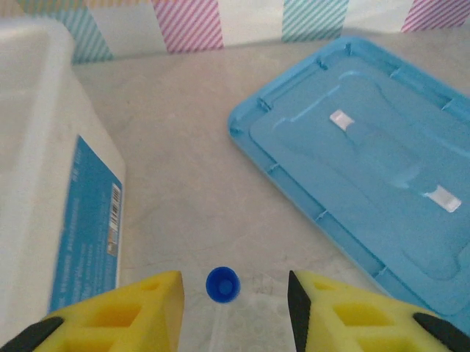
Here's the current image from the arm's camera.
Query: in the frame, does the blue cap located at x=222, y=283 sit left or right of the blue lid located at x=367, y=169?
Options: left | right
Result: left
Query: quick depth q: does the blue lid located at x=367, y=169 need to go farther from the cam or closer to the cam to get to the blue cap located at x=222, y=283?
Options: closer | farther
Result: closer
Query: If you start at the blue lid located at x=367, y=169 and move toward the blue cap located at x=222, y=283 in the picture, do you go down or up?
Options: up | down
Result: down
